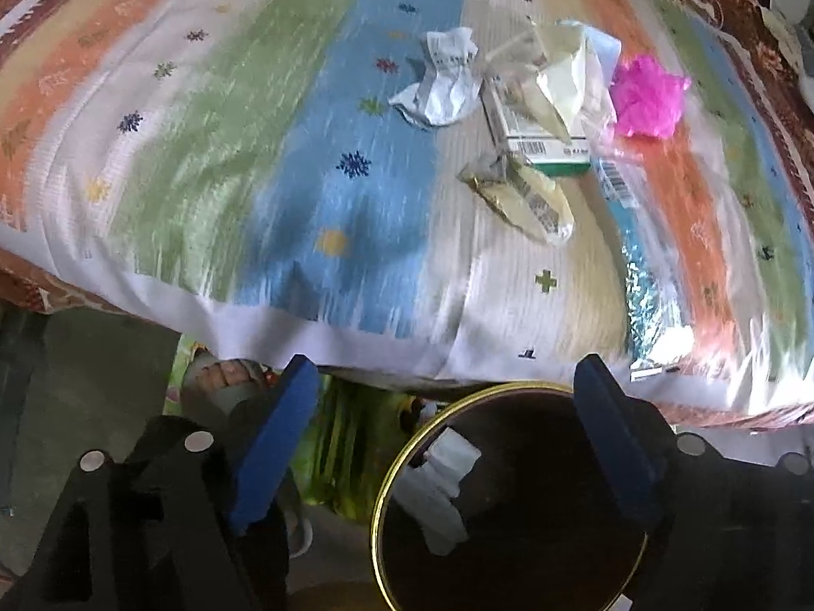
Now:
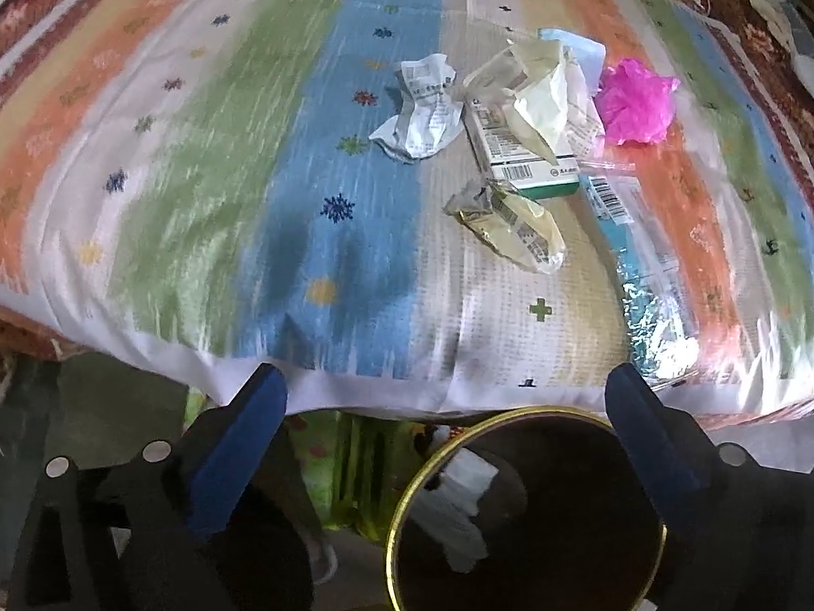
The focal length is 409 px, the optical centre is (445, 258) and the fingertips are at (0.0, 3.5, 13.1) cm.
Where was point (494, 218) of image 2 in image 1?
[507, 189]
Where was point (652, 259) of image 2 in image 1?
[654, 245]
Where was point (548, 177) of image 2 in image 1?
[561, 155]
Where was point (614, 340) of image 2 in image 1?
[614, 319]
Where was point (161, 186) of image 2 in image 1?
[177, 129]
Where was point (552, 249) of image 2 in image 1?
[562, 221]
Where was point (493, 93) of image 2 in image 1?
[515, 69]
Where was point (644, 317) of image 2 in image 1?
[644, 299]
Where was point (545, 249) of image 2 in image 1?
[555, 221]
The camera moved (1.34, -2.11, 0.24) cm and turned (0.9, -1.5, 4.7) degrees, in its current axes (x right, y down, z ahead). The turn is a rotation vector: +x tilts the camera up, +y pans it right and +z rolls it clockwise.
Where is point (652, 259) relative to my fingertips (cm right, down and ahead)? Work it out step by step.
Match in image 1: (654, 245)
Lens distortion: too large to triangulate
Estimated depth ~ 29.5 cm
Right of the camera ~ 16.4 cm
Down from the camera ~ 0.1 cm
From the fingertips = (right, down, depth) - fingertips = (16.4, 0.1, 29.5) - (0.0, 3.5, 13.1) = (16.4, -3.4, 16.4) cm
If I closed now, would that point be between the fingertips? no
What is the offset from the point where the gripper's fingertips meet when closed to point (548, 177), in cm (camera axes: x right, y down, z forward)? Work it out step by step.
Match in image 1: (561, 155)
Lens distortion: too large to triangulate
Estimated depth ~ 29.6 cm
Right of the camera ~ 7.7 cm
Down from the camera ~ -6.1 cm
From the fingertips = (right, down, depth) - fingertips = (7.7, -6.1, 29.6) - (0.0, 3.5, 13.1) = (7.7, -9.6, 16.5) cm
If I closed now, would that point be between the fingertips? no
